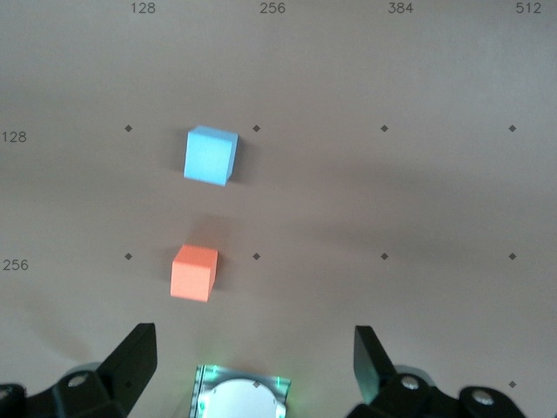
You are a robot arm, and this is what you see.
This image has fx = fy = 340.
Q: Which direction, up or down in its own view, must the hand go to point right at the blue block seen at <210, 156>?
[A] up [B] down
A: A
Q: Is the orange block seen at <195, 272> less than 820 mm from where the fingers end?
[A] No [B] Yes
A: B
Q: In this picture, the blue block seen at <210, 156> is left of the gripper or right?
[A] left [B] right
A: A
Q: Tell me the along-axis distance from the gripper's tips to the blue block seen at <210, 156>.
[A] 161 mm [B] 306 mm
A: B
